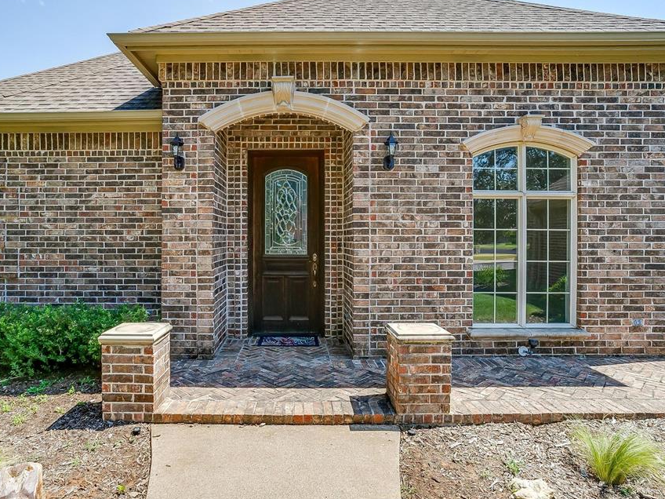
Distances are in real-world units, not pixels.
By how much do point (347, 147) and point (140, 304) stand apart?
3783 millimetres

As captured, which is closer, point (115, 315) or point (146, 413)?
point (146, 413)

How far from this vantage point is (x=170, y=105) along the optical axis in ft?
16.2

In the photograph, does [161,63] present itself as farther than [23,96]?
No

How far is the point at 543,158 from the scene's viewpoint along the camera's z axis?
17.6 ft

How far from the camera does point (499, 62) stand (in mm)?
5156

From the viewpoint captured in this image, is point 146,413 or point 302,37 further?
point 302,37

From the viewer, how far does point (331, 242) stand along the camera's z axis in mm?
6098

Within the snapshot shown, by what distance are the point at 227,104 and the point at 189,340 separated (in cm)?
302

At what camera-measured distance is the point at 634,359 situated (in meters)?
5.24

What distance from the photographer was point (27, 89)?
6175mm

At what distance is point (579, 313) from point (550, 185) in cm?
172

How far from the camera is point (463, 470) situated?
2.88 meters

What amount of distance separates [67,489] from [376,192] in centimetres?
409

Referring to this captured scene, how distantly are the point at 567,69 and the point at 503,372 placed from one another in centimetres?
391

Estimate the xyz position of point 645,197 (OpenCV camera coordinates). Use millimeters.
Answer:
(4041, -677, 5335)

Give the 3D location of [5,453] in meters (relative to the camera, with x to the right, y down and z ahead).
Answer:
(-2.45, 1.53, 2.91)

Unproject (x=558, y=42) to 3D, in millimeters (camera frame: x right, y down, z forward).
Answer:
(2745, -2517, 4939)

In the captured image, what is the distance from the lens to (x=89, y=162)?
5.68 metres

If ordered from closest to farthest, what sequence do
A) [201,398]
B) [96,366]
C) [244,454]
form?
[244,454] → [201,398] → [96,366]

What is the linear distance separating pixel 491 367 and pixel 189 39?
209 inches

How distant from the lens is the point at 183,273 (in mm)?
4978

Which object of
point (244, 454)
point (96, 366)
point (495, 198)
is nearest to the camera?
point (244, 454)
